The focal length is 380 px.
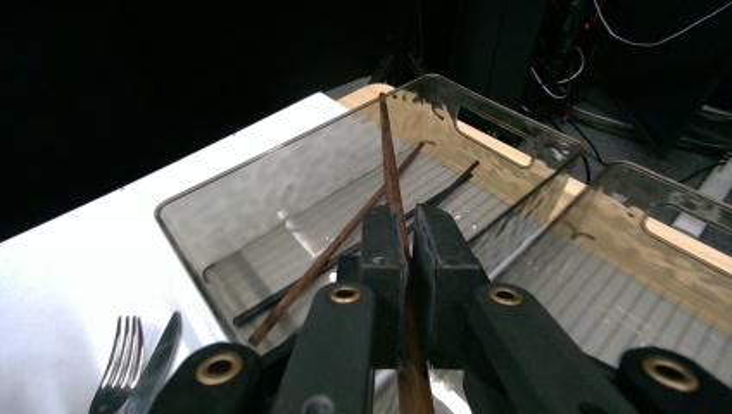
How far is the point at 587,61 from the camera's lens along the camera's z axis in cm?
137.7

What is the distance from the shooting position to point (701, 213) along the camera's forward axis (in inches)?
9.12

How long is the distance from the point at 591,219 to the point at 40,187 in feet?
2.90

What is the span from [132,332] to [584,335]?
11.95 inches

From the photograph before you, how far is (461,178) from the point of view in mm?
346

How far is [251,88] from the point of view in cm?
89.3

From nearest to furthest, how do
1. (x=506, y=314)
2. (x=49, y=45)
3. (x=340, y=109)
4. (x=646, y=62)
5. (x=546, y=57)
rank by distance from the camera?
(x=506, y=314)
(x=340, y=109)
(x=49, y=45)
(x=646, y=62)
(x=546, y=57)

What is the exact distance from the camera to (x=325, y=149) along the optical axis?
314 mm

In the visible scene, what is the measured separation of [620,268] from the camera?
279 mm

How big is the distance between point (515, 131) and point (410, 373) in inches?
10.62

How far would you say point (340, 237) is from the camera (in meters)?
0.30

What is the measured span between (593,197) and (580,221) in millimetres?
30

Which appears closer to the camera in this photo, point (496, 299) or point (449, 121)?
point (496, 299)

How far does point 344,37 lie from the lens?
103.1cm

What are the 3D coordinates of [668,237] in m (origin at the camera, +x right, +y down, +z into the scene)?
(0.218, 0.022, 0.268)

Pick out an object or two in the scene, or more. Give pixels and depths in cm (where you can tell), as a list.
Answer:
- knife (161, 357): 24.7 cm
- brown chopstick (389, 164)
- fork (116, 363): 24.6 cm
- table (76, 259): 31.1 cm

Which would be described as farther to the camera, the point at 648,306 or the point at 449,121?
the point at 449,121

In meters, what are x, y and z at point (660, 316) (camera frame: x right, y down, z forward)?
(0.199, 0.074, 0.251)
